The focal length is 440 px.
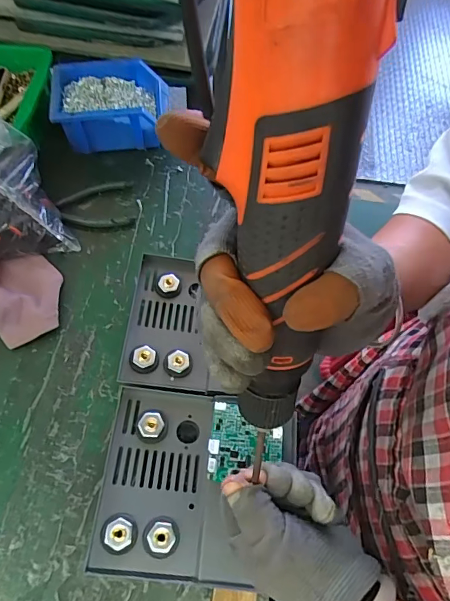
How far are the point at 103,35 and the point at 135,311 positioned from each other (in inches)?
18.66

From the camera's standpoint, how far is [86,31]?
2.266ft

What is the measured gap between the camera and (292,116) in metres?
0.132

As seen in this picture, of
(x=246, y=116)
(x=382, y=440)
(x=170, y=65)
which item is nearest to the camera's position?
(x=246, y=116)

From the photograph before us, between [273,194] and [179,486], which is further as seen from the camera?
[179,486]

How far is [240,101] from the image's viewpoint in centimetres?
14.0

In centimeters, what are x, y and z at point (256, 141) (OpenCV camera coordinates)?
(1.0, -5.1, 14.3)

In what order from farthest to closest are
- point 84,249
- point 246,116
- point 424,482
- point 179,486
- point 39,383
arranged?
1. point 84,249
2. point 39,383
3. point 179,486
4. point 424,482
5. point 246,116

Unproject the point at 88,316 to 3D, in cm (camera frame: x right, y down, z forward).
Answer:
(-15.6, 1.9, 50.8)

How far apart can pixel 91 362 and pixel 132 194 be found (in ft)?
0.768

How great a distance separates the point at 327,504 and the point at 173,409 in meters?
0.192

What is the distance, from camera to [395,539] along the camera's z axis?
11.81 inches

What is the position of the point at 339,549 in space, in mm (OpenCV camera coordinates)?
(73, 157, 281)

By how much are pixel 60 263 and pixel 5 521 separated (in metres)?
0.279

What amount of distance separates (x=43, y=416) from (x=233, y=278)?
0.363 meters

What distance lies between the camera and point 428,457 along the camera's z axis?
0.243m

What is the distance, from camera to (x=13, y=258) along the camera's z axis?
0.527m

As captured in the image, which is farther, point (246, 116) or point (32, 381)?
point (32, 381)

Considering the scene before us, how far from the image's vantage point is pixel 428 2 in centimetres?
221.6

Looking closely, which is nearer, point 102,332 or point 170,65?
point 102,332

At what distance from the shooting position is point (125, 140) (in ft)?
1.977

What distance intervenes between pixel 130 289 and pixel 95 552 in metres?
0.272

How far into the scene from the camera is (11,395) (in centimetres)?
46.6
